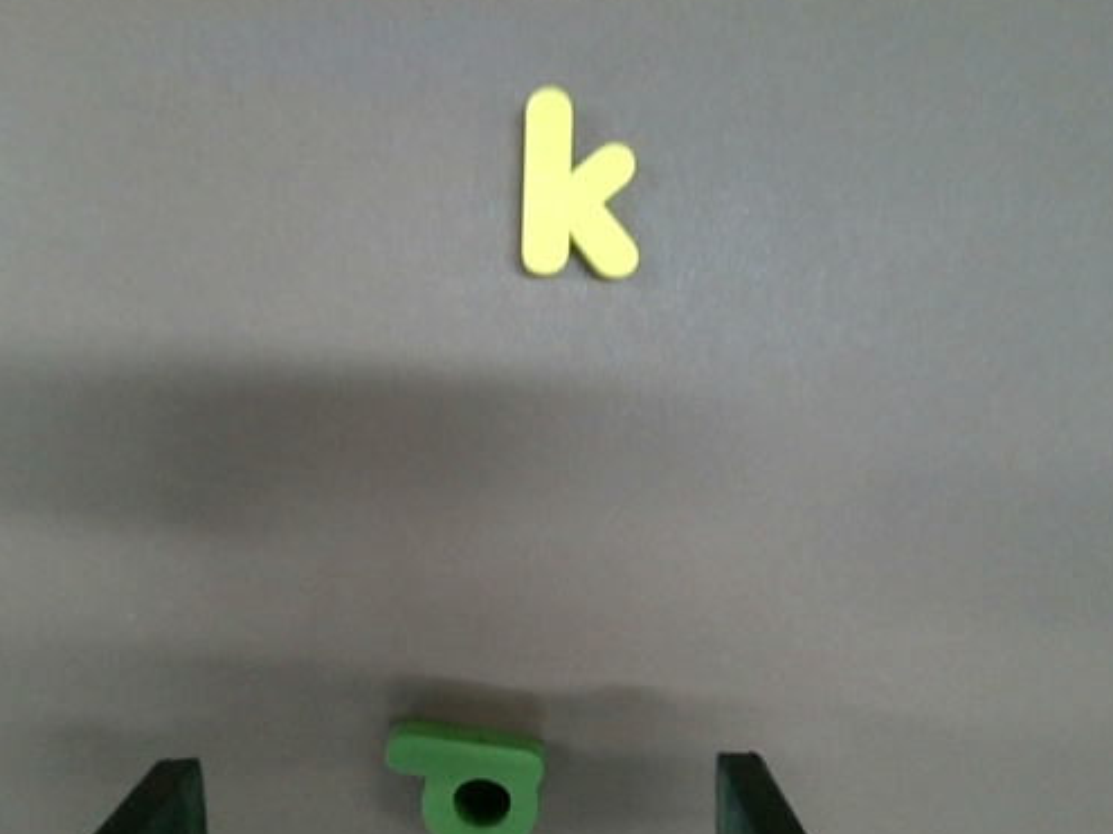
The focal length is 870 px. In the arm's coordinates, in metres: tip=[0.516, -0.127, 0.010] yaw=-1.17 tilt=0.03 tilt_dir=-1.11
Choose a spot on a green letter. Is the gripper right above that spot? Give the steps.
Green letter: pixel (468, 785)
Spot straight below the gripper: (463, 748)
Gap right in the picture ~ 0.001 m
Gap up in the picture ~ -0.011 m
Picture right, in the arm's axes = (cos(yaw), sin(yaw)) = (cos(-1.17), sin(-1.17)) = (0.390, -0.921)
Picture up, in the arm's axes = (-sin(yaw), cos(yaw)) = (0.921, 0.390)
Move = gap right * picture right + gap up * picture up = 0.001 * (0.390, -0.921) + (-0.011) * (0.921, 0.390) = (-0.010, -0.005) m
Goal = tip + move = (0.516, -0.127) + (-0.010, -0.005) = (0.506, -0.132) m
Length of the move = sqrt((-0.010)**2 + (-0.005)**2) = 0.011 m
Lined up (within 0.02 m)? 0.011 < 0.02, so yes
